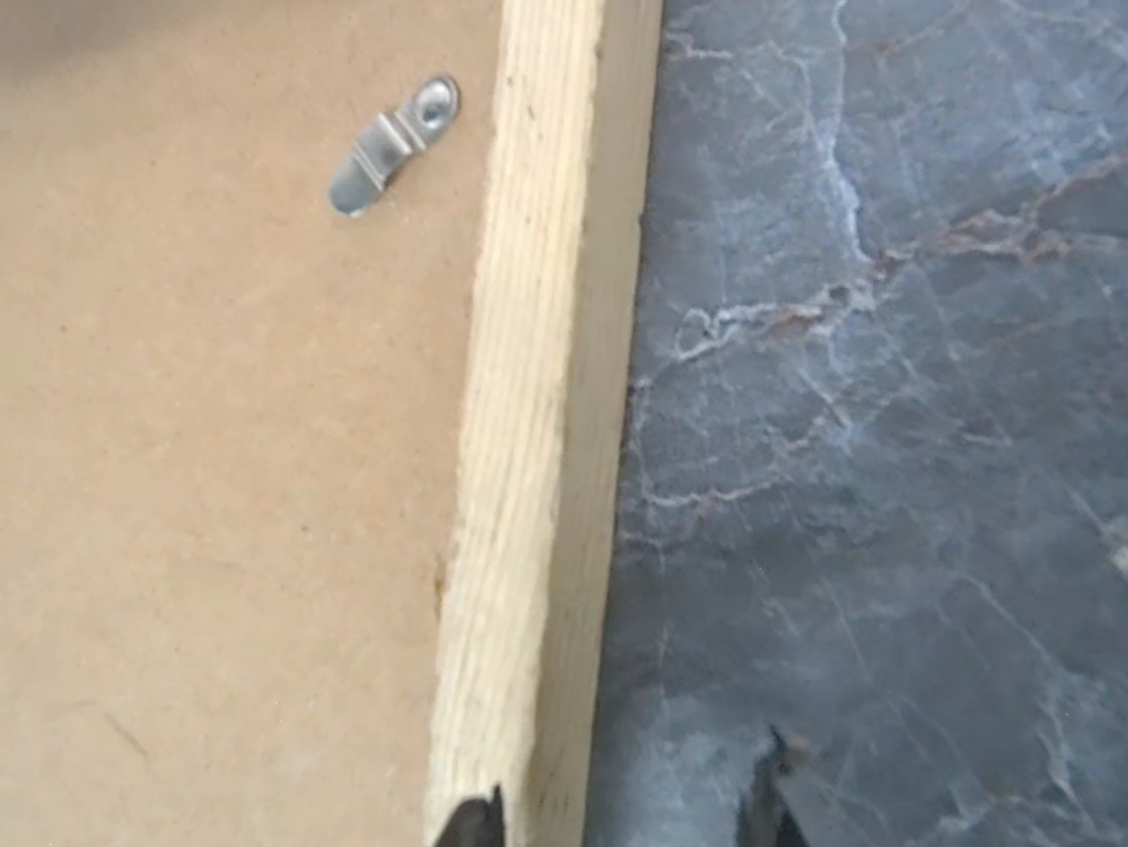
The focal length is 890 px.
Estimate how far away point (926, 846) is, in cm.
10.6
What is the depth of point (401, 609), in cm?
12.0
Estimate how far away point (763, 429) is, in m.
0.12
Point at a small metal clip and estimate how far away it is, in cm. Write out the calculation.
Location: (400, 130)
Endpoints: (331, 202), (452, 81)
Size in the image = √((452 − 331)² + (202 − 81)²) = 171 px
Physical size ≈ 2.4 cm
Distance = focal length × physical size ÷ size in the image = 890 × 2.4 ÷ 171 = 12.5 cm
